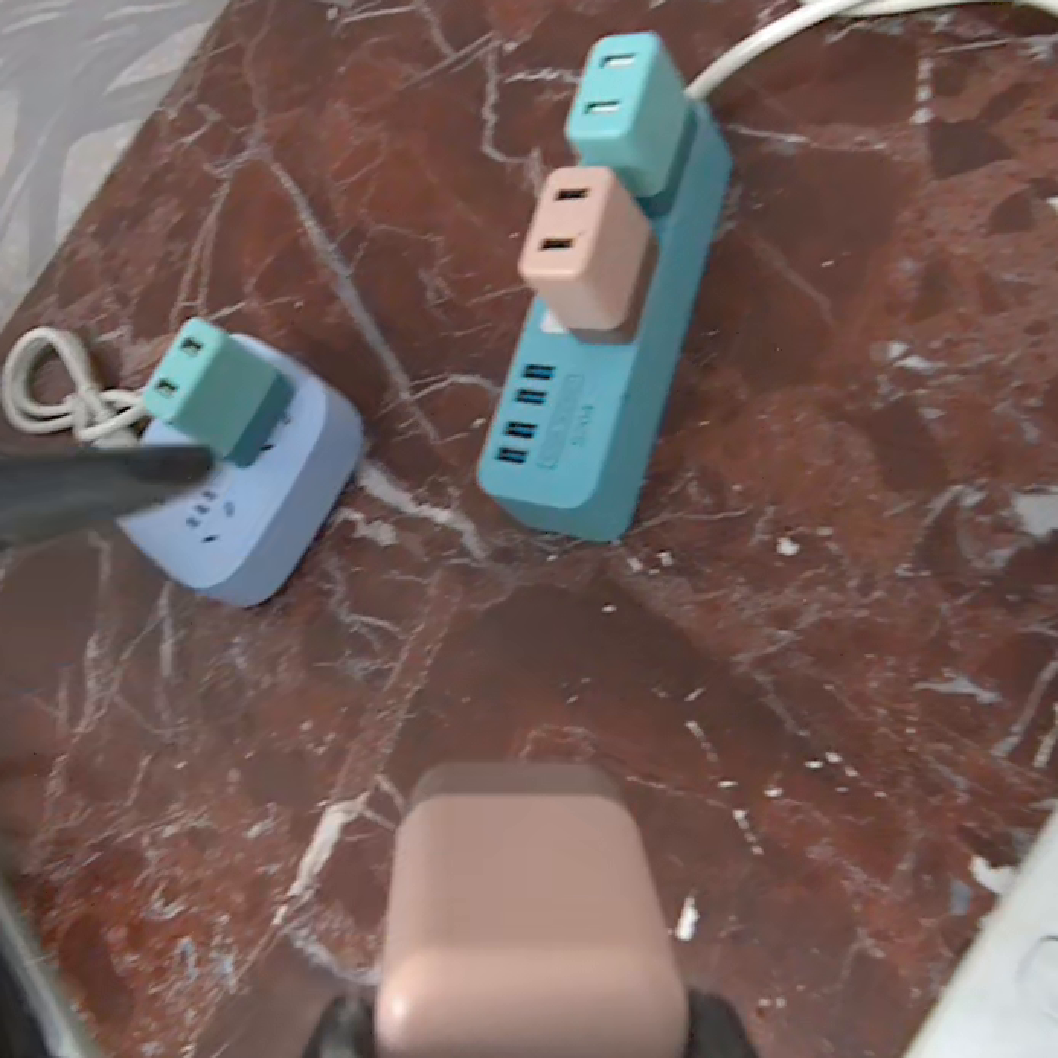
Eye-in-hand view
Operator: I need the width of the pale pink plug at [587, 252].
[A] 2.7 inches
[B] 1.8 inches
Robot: [B]
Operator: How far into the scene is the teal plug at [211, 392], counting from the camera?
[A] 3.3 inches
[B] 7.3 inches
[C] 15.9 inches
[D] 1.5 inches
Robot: [C]
